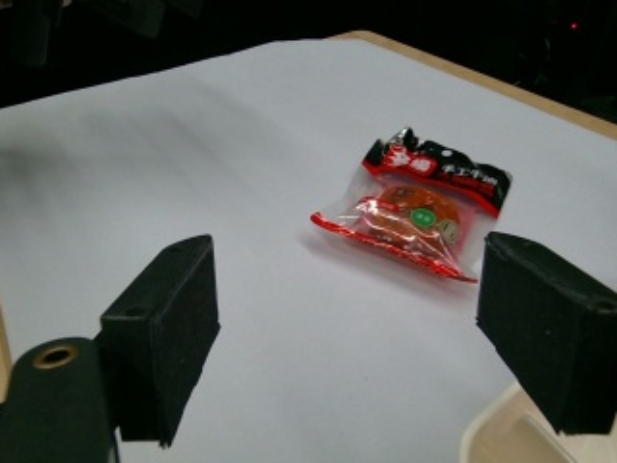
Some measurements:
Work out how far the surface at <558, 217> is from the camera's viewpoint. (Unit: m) About 0.315 m
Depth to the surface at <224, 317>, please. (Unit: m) About 0.254 m
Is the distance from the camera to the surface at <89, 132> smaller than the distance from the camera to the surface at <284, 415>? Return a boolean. False
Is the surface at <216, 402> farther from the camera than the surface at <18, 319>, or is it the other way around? The surface at <18, 319>
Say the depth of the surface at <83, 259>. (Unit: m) About 0.294 m
